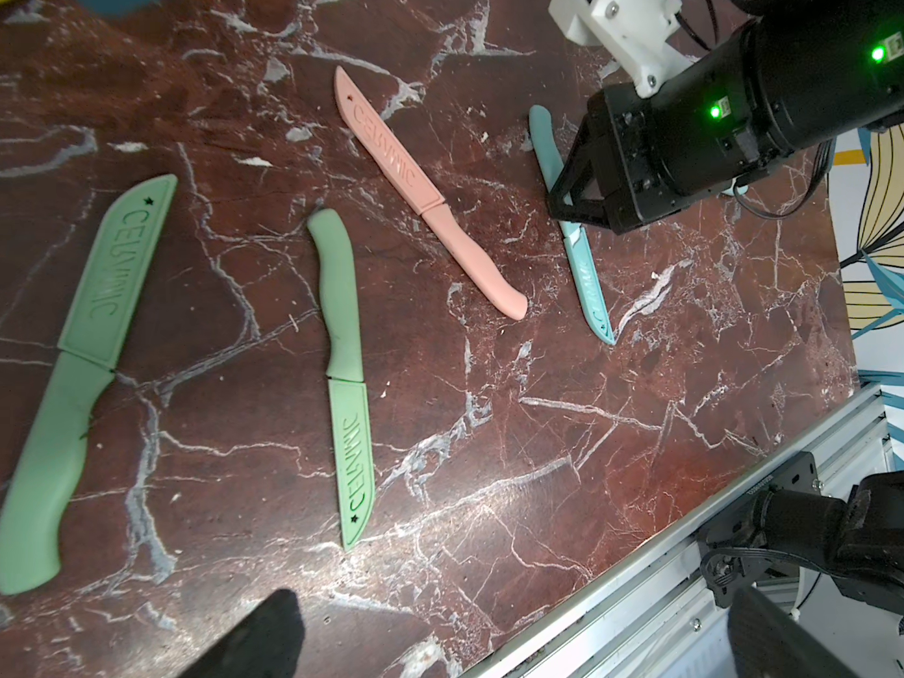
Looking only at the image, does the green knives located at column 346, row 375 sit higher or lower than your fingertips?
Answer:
higher
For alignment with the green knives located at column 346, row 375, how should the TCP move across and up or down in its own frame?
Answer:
left: 90 mm, down: 26 mm
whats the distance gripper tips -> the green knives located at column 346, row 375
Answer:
173 mm
